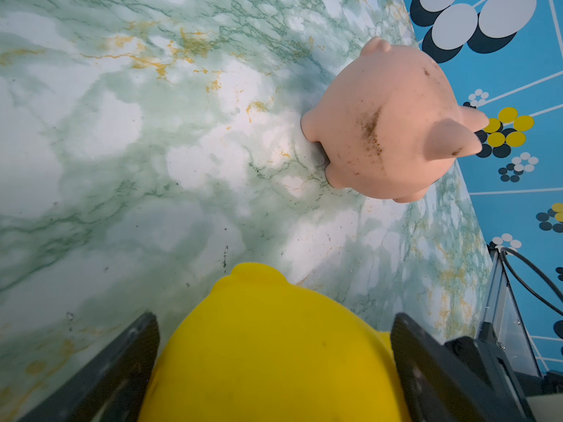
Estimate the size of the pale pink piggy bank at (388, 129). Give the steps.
Actual span ≈ 10.1 cm
Edges: (338, 75), (436, 180)
Span in the image = √((436 − 338)² + (180 − 75)²) = 144 px
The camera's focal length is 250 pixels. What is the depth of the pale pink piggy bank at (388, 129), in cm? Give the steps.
Depth = focal length × actual span / span in the image = 250 × 10.1 / 144 = 17.5 cm
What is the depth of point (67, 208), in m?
0.107
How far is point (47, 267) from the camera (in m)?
0.100
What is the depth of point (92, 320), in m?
0.105
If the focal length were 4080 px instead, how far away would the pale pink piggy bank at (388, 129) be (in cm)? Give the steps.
Depth = focal length × actual span / span in the image = 4080 × 10.1 / 144 = 286.2 cm
